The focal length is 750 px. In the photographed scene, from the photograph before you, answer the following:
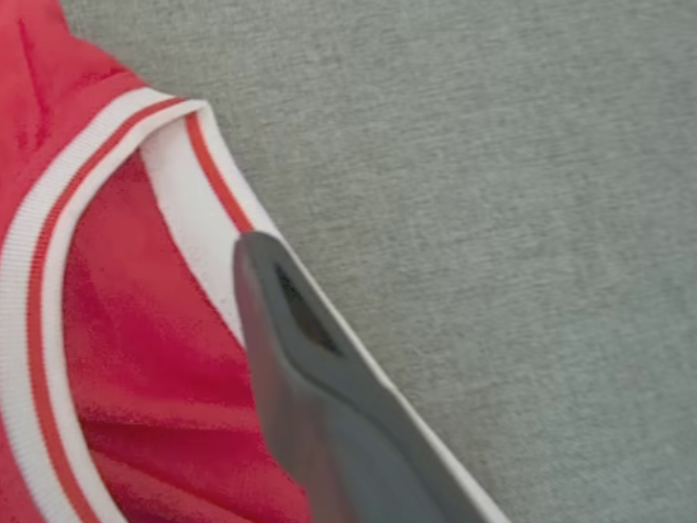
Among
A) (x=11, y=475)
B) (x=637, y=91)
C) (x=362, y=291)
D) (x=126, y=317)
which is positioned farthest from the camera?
(x=637, y=91)

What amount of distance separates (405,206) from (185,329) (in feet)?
0.227

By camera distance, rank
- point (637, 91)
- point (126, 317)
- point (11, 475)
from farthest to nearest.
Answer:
point (637, 91)
point (126, 317)
point (11, 475)

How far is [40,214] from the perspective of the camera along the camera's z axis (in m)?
0.158

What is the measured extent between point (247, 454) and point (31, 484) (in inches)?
2.10

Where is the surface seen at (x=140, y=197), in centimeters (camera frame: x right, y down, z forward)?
(-5.0, -1.6, 17.6)

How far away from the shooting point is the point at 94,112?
0.572 ft

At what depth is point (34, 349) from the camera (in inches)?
5.72

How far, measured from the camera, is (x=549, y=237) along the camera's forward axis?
0.214 m

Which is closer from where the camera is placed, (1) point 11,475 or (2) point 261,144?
(1) point 11,475

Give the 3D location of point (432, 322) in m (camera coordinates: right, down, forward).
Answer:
(0.019, 0.015, 0.201)

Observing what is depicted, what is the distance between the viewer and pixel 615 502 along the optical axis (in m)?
0.204

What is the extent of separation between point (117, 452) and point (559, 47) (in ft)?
0.531

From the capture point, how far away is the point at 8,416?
0.453 ft

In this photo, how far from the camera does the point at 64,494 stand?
0.450ft

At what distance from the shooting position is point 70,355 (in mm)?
160

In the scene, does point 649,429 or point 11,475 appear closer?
point 11,475

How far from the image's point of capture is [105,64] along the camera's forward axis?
185mm

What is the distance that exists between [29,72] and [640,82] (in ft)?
0.541

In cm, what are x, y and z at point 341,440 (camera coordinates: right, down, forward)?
(-0.1, 1.8, 8.1)

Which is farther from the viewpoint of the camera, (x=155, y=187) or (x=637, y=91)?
(x=637, y=91)
